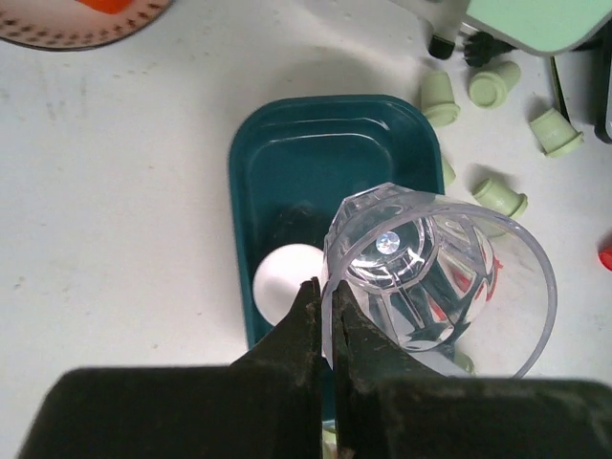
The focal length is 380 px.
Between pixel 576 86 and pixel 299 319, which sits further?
pixel 576 86

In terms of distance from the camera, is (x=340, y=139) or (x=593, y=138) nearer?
(x=340, y=139)

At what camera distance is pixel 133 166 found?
30.7cm

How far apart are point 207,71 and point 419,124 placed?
0.592ft

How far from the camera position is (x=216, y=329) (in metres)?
0.325

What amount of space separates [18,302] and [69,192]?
0.317 feet

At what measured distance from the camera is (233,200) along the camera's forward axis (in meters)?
0.264

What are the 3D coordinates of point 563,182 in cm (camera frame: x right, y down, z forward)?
(27.2, -5.2, 39.2)

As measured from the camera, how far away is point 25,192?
11.58 inches

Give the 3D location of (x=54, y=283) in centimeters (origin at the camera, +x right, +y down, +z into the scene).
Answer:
(-20.4, 4.3, 30.1)

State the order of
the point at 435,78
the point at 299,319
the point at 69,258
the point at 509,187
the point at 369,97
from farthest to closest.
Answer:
1. the point at 509,187
2. the point at 435,78
3. the point at 69,258
4. the point at 369,97
5. the point at 299,319

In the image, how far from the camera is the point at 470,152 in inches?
14.53

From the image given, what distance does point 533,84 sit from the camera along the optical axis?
0.379 m

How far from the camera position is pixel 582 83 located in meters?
0.380

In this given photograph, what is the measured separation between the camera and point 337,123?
321mm

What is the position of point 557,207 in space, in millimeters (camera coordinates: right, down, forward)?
(264, -25, 391)

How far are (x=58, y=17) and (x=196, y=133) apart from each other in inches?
5.07

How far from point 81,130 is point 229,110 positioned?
0.119 m

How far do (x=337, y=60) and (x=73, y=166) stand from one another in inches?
9.52

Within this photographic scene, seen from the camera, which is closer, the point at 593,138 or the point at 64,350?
the point at 64,350

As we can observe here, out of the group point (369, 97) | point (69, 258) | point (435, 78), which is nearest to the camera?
point (369, 97)

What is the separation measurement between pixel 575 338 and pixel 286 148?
1.214ft

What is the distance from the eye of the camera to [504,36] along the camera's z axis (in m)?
0.321
